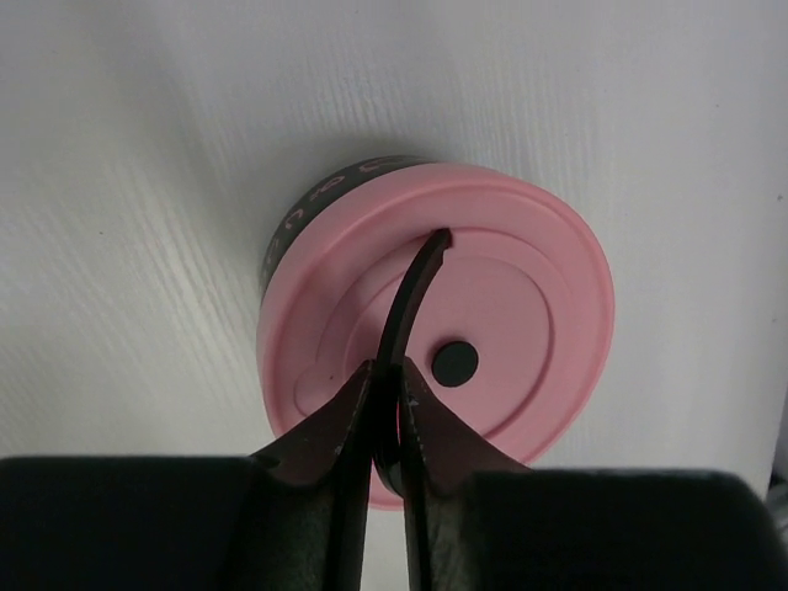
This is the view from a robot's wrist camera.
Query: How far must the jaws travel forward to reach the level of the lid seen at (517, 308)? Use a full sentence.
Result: The forward distance from the fingertips along the approach axis to the lid seen at (517, 308) is 2.4 cm.
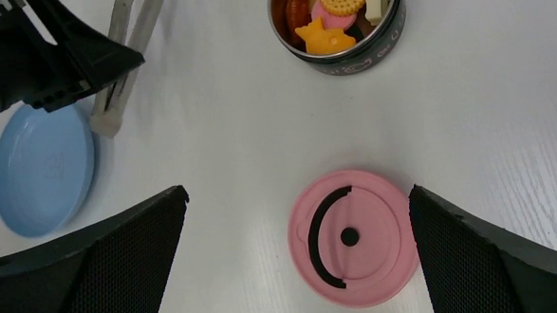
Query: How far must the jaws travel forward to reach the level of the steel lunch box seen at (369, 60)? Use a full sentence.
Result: The forward distance from the fingertips along the approach axis to the steel lunch box seen at (369, 60) is 19.3 cm.
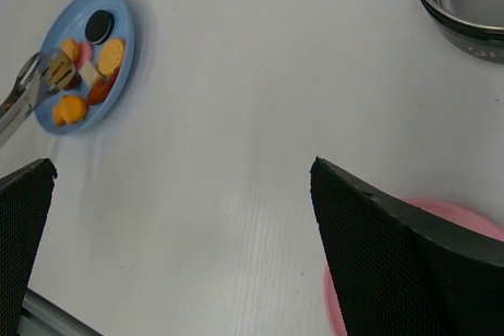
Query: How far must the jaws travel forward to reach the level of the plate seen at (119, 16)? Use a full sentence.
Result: The forward distance from the fingertips along the approach axis to the plate seen at (119, 16) is 35.3 cm.
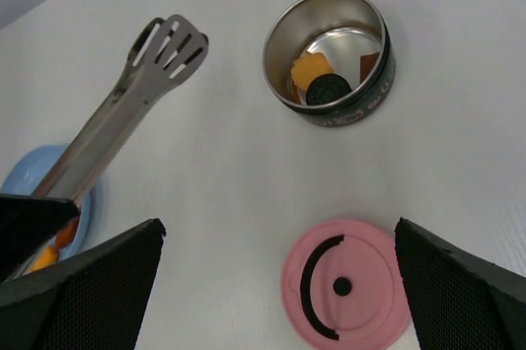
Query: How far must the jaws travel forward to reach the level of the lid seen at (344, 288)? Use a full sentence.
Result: The forward distance from the fingertips along the approach axis to the lid seen at (344, 288) is 5.9 cm.
